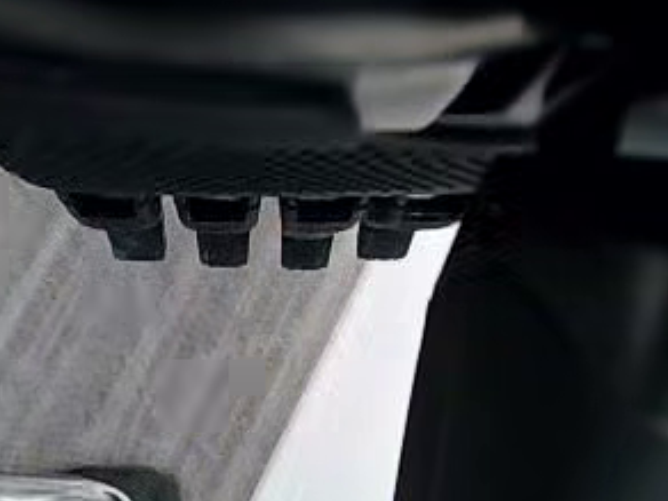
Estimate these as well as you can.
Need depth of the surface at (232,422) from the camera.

I'd say 62.1 centimetres.

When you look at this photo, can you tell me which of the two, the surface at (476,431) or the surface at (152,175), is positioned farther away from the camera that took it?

That's the surface at (152,175).

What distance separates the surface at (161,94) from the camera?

Maybe 5.6 centimetres.

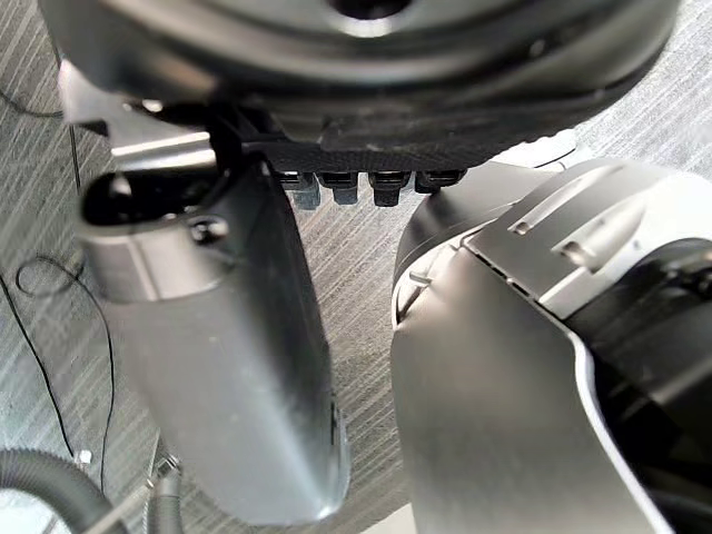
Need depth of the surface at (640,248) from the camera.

I'd say 9.3 centimetres.

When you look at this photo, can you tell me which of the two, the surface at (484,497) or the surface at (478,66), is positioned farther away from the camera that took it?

That's the surface at (484,497).

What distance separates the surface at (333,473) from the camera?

Maybe 7.4 centimetres.

